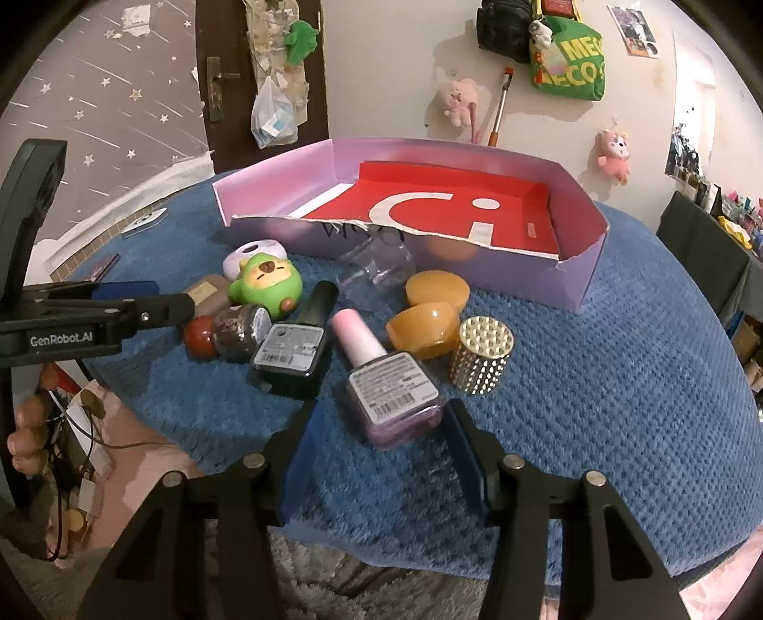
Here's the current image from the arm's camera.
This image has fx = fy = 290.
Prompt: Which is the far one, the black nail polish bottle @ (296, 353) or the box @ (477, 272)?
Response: The farther one is the box.

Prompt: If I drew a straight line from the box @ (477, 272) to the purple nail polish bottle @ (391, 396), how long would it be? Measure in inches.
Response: 4.2 in

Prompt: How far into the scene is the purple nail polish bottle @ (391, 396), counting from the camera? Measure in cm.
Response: I'd estimate 11.4 cm.

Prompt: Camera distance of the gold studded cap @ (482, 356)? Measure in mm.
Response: Somewhere near 115 mm.

